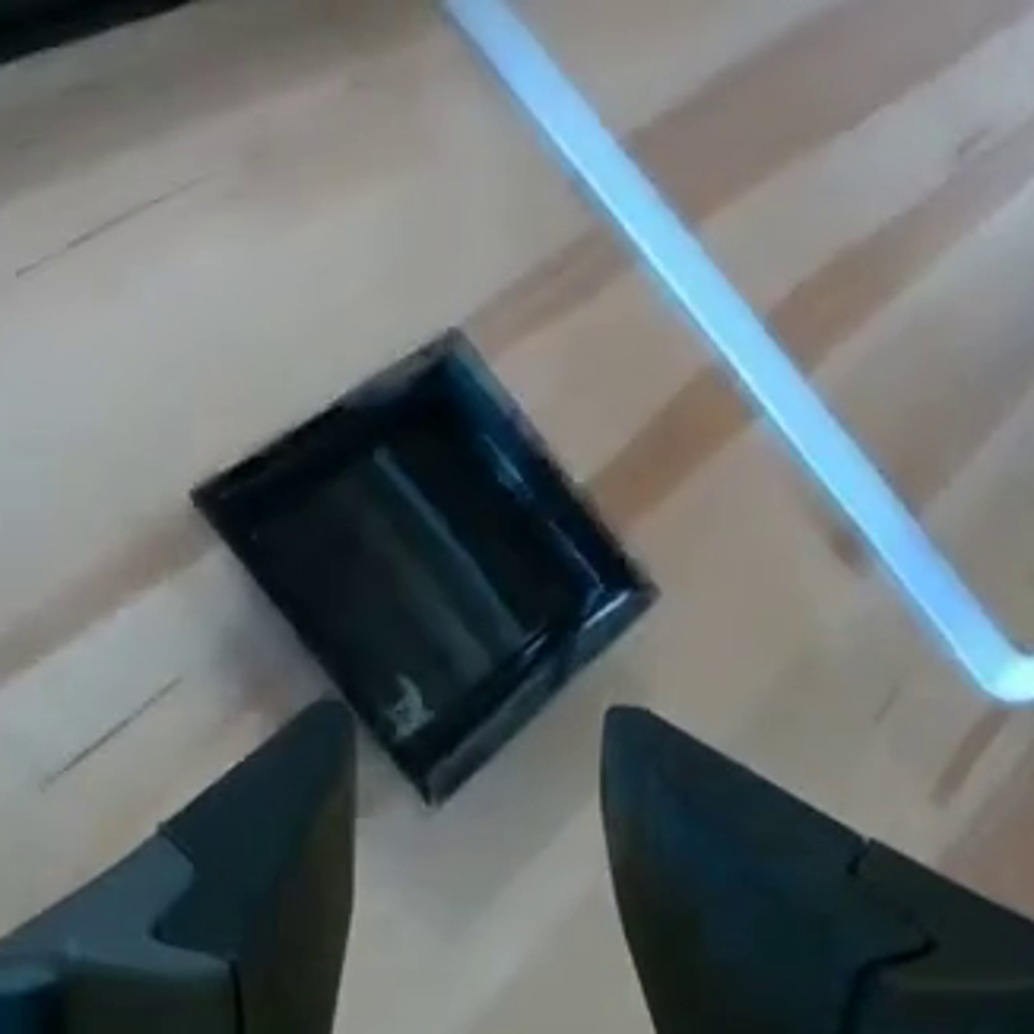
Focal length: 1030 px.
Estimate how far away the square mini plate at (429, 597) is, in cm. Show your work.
Actual size ≈ 6.4 cm
Edges: (324, 413), (548, 702)
Size in pixels = √((548 − 324)² + (702 − 413)²) = 366 px
Distance from the camera = focal length × actual size ÷ size in pixels = 1030 × 6.4 ÷ 366 = 18.0 cm
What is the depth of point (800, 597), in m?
0.222
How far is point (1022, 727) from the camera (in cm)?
23.7
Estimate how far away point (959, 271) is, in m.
0.285
